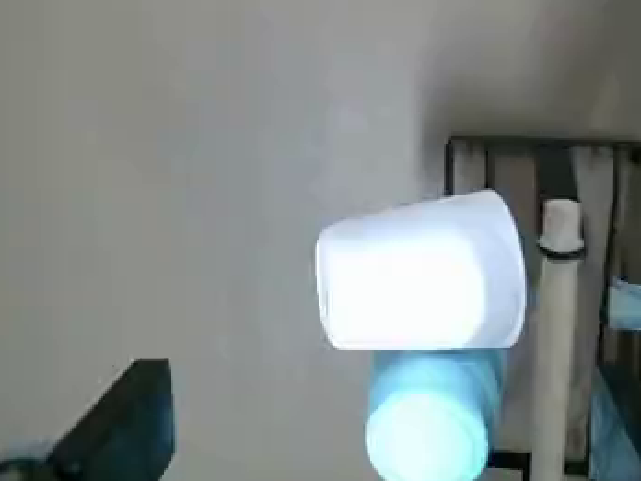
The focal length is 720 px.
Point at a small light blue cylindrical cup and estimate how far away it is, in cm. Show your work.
Location: (431, 400)
Edges: (367, 423), (494, 423)
Apparent size = 494 - 367 = 127 px
True size ~ 5.8 cm
Depth = focal length * true size / apparent size = 720 * 5.8 / 127 = 32.9 cm
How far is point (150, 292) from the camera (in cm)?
51.0
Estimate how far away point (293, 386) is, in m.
0.509
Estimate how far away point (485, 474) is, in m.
0.499
